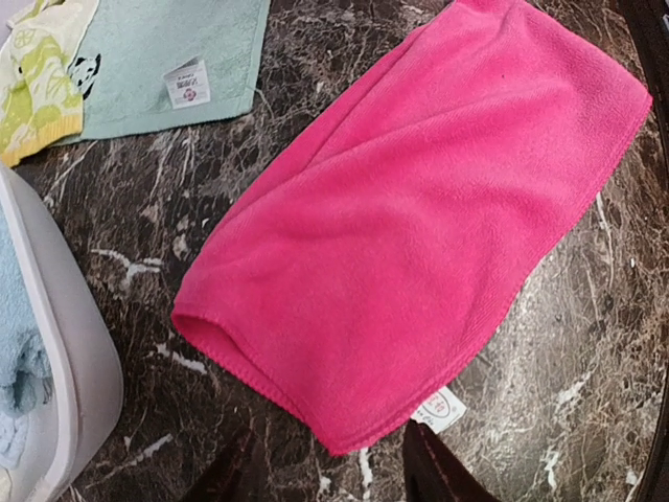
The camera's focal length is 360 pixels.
### Suppose another picture is butted against this photo's right edge. Is the white label located at (x=186, y=83) nearer that shared border than the opposite edge?
no

### Would a rightward sideways sweep of the gripper, in the camera's view, be the direction that could clip the white label located at (x=186, y=83)?
no

